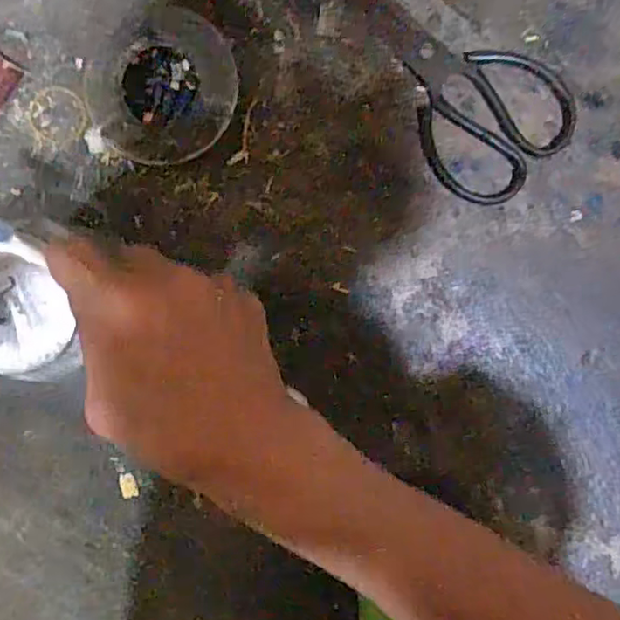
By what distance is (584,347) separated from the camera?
1.505 feet

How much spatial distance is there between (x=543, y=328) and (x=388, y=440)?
0.460ft

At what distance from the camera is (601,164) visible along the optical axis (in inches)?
17.74

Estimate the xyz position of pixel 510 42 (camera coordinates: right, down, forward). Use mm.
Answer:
(144, -192, 450)

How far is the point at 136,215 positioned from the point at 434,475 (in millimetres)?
296

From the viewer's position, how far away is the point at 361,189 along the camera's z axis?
0.46m

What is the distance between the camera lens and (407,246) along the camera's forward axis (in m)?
0.46

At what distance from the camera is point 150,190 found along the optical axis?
0.47 m

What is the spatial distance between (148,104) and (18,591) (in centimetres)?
39.3

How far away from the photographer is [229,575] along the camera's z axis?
1.580 ft

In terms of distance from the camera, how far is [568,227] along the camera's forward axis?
455mm

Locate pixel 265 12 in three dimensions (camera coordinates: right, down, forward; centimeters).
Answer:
(-3.3, -21.9, 45.7)

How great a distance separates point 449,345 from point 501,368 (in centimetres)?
4.2

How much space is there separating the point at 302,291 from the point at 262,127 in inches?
4.91

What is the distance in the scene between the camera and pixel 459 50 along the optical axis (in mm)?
451

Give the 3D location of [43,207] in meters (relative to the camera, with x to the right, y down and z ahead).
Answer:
(-0.206, -0.079, 0.474)

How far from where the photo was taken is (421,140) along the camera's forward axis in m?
0.45

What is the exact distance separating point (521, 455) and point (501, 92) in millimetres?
266
